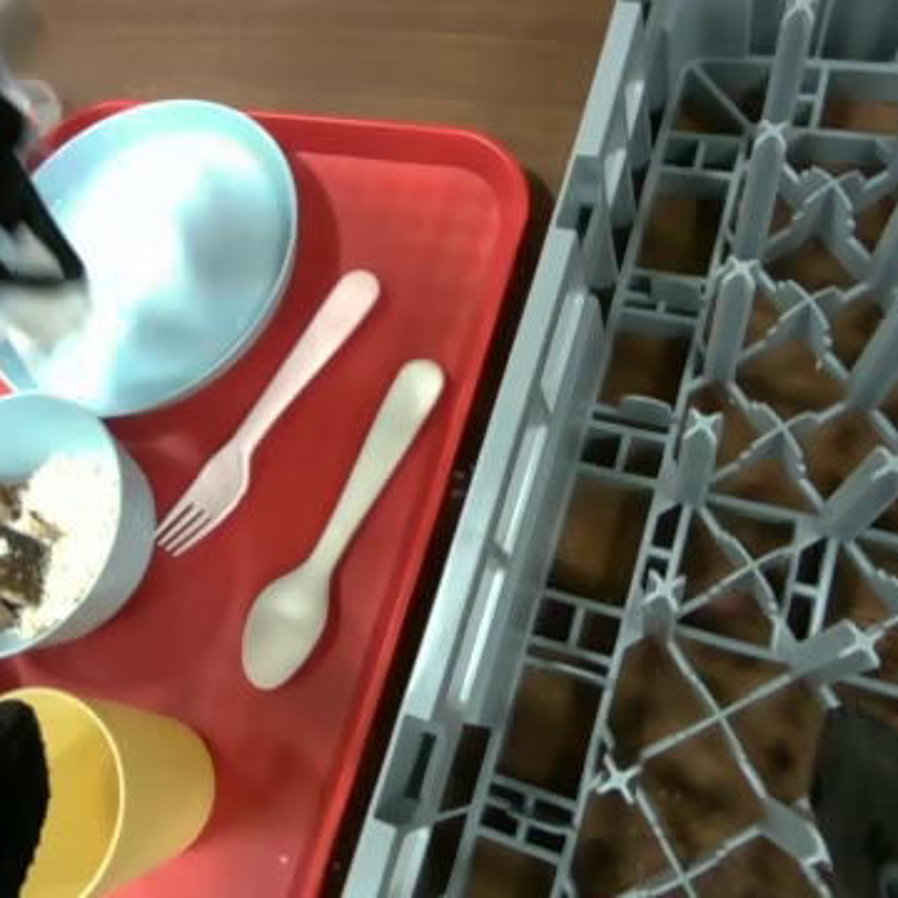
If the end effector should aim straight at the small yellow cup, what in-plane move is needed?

Left: 100 millimeters, down: 133 millimeters.

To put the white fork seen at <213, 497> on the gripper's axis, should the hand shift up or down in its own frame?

Down.

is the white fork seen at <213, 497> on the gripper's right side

No.

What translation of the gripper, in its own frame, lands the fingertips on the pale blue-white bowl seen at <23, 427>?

Left: 190 millimeters, down: 76 millimeters, forward: 272 millimeters.

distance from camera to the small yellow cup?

265 millimeters.

